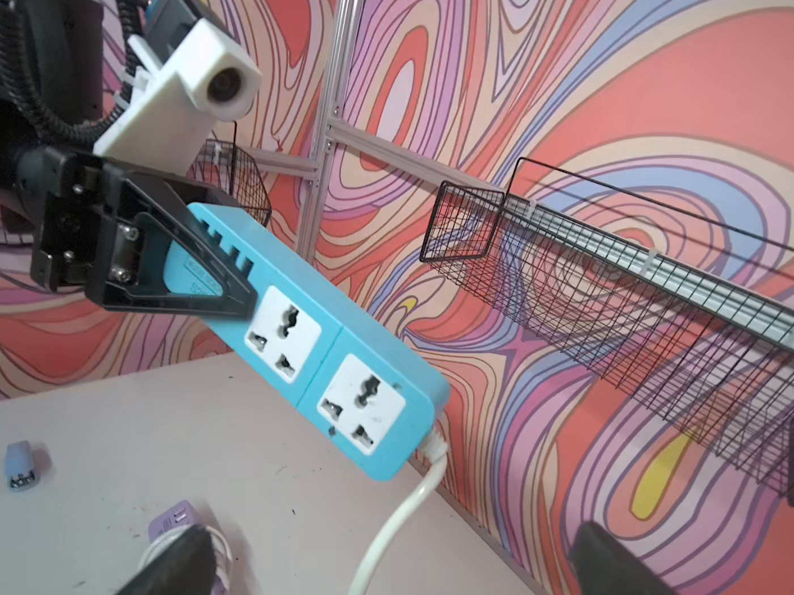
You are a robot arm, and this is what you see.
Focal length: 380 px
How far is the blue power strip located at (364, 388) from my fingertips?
roughly 3.4 in
